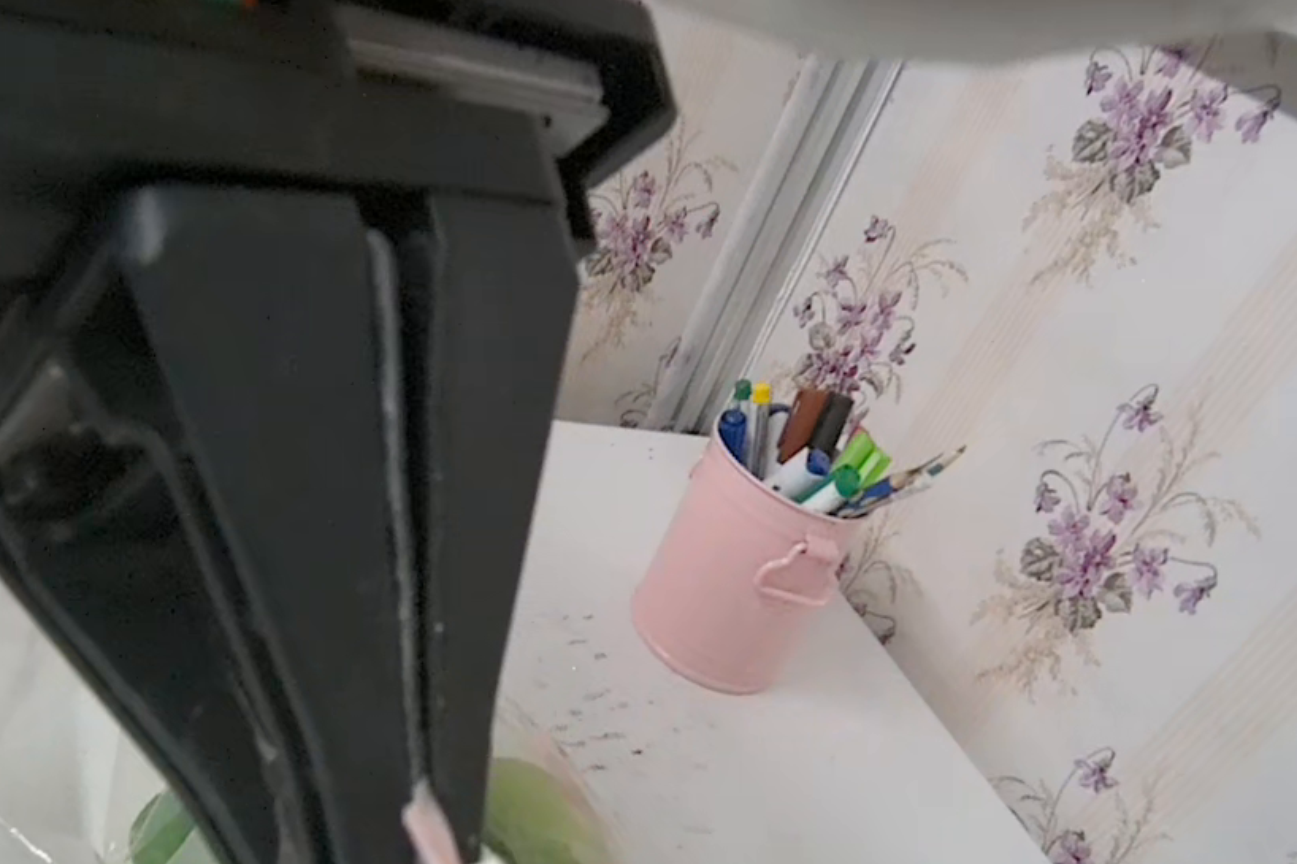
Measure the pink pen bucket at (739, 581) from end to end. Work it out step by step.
True size ~ 11.1 cm
Endpoints: (675, 671), (783, 498)
Size in the image = sqrt((783 - 675)**2 + (671 - 498)**2) = 204 px
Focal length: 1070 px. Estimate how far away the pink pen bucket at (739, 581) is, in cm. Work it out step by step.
Depth = focal length * true size / size in the image = 1070 * 11.1 / 204 = 58.2 cm
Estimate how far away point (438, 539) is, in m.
0.098
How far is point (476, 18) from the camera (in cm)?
10.4
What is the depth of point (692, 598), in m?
0.571
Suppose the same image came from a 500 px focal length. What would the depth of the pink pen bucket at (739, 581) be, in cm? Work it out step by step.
Depth = focal length * true size / size in the image = 500 * 11.1 / 204 = 27.2 cm
